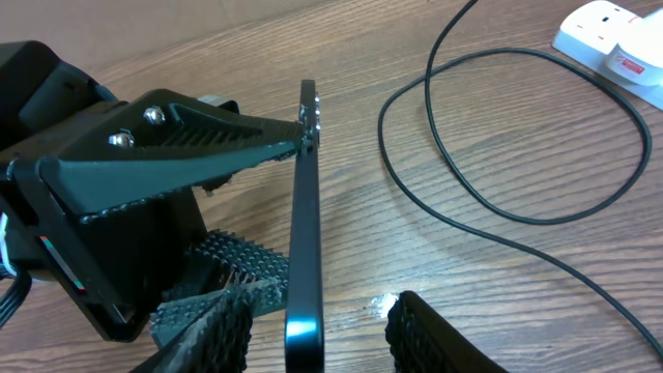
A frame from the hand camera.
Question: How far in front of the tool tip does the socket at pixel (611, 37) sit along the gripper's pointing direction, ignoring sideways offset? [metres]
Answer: 0.278 m

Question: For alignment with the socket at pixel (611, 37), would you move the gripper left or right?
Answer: Right

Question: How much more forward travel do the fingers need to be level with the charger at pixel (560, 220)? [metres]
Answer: 0.180 m

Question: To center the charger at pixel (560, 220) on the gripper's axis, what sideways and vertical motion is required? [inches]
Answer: Right: 7.9 in, down: 3.0 in

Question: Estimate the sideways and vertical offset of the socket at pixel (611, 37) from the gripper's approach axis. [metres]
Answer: Right: 0.268 m, up: 0.067 m

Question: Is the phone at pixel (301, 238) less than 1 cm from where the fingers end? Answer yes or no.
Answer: No

